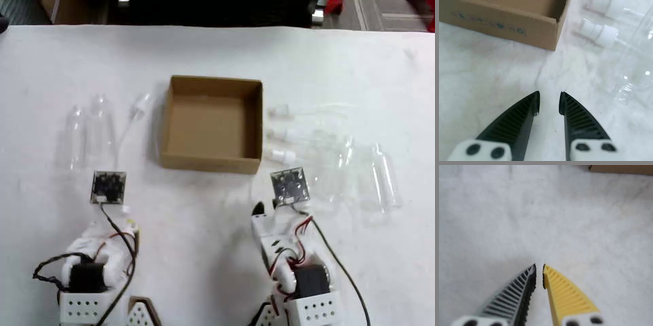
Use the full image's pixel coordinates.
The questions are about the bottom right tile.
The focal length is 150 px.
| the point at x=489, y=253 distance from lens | 18.5 cm |
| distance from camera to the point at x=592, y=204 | 19.3 cm |
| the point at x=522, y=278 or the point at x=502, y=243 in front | the point at x=522, y=278 |
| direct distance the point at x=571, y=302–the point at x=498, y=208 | 15.2 cm |
